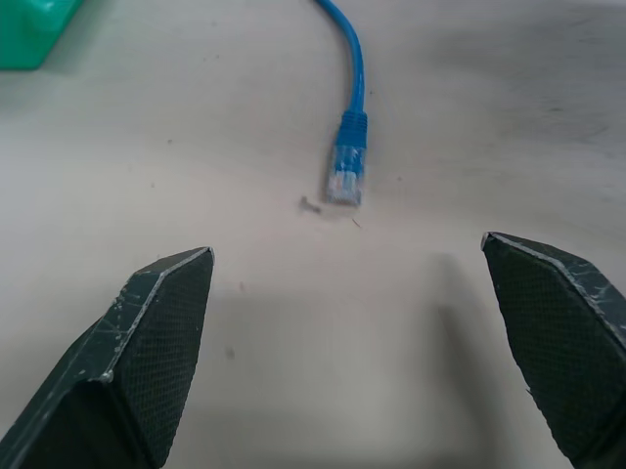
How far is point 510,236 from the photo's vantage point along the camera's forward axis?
0.299 ft

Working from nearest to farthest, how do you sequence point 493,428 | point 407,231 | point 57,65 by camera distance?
1. point 493,428
2. point 407,231
3. point 57,65

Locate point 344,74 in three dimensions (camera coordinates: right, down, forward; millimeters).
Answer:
(13, -67, 161)

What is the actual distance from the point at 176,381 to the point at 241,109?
11.0 centimetres

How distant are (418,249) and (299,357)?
0.047 m

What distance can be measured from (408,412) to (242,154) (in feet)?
0.321

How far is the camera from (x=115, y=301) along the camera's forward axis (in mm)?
67

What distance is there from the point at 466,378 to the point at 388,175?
0.068m

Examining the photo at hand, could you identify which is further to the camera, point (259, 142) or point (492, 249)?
point (259, 142)

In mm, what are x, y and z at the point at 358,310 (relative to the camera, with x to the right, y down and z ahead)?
(12, 20, 106)

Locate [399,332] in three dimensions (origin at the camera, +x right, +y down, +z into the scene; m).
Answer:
(0.023, 0.026, 0.102)

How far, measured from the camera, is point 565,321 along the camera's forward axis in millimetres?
68

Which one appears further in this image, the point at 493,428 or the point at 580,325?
the point at 493,428

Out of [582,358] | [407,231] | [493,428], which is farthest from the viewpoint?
[407,231]

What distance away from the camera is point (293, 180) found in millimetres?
131

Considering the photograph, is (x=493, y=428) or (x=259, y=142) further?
(x=259, y=142)

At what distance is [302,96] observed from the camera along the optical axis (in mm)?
155

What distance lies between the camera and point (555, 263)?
73 mm

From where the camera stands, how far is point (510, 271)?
88 mm

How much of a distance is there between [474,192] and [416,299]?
1.77 inches

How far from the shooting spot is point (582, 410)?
0.209 ft

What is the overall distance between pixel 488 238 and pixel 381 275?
30 mm

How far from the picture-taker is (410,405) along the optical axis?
0.092 metres
